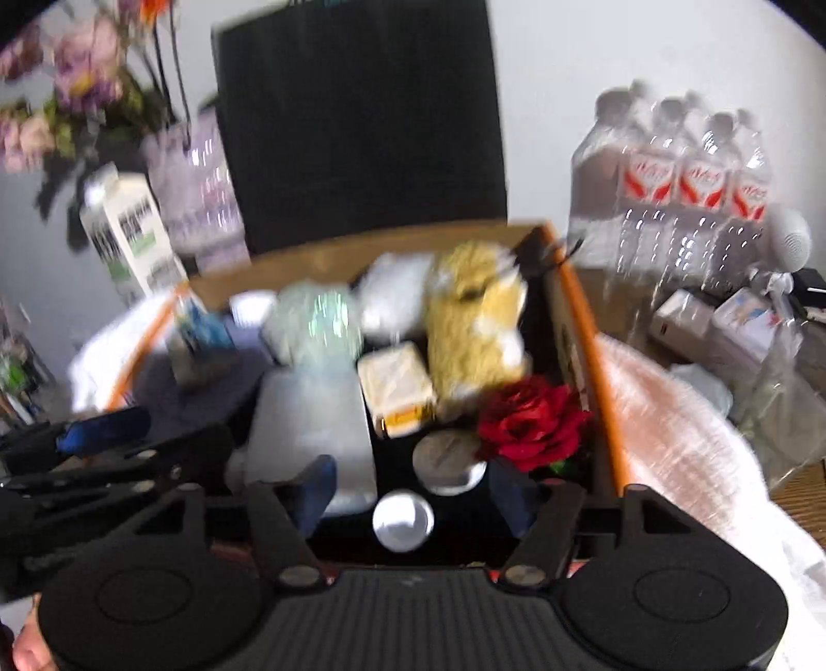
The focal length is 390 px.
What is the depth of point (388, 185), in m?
0.30
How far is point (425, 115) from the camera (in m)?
0.25
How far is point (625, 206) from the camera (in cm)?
32.9
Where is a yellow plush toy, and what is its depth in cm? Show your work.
Location: (477, 289)
Endpoints: (426, 323), (518, 323)
Size in pixels = 518 − 426 = 92 px
Real size ≈ 5.3 cm
Distance = focal length × real size / size in pixels = 390 × 5.3 / 92 = 22.5 cm
